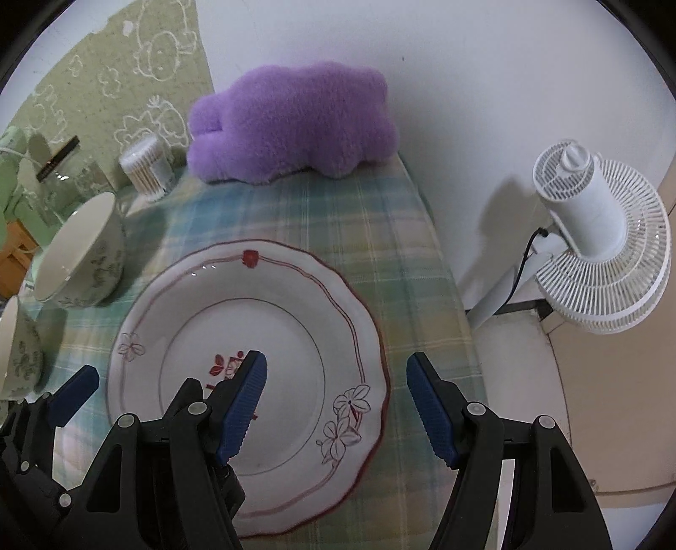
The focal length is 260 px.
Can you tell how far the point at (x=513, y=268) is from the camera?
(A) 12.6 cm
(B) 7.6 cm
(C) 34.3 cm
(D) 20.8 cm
C
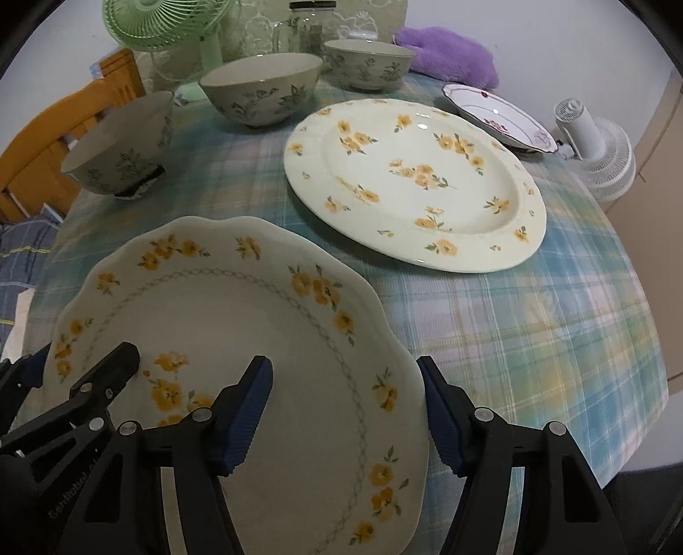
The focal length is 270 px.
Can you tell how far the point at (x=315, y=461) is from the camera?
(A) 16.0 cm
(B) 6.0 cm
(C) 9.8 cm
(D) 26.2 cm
C
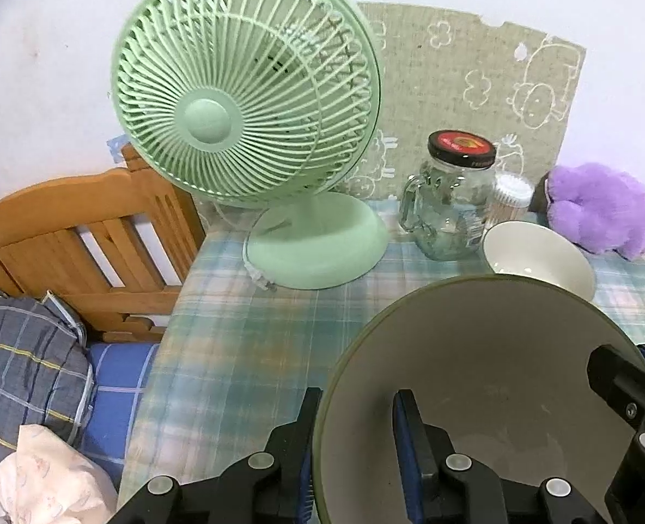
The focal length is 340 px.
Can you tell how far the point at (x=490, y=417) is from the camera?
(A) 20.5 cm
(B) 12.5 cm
B
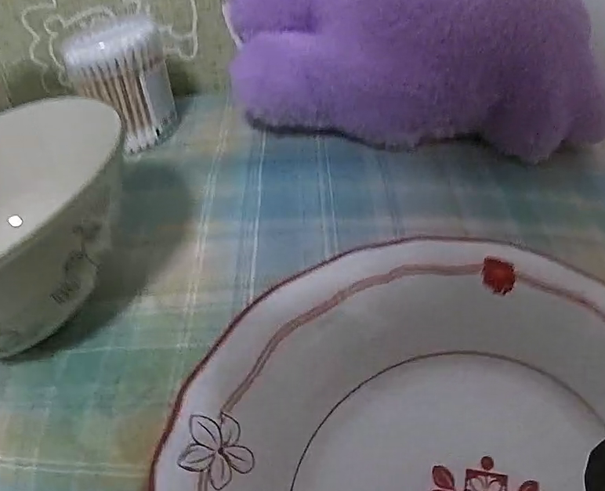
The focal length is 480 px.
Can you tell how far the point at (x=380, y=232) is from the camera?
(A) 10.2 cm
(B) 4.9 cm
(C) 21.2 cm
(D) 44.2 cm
C
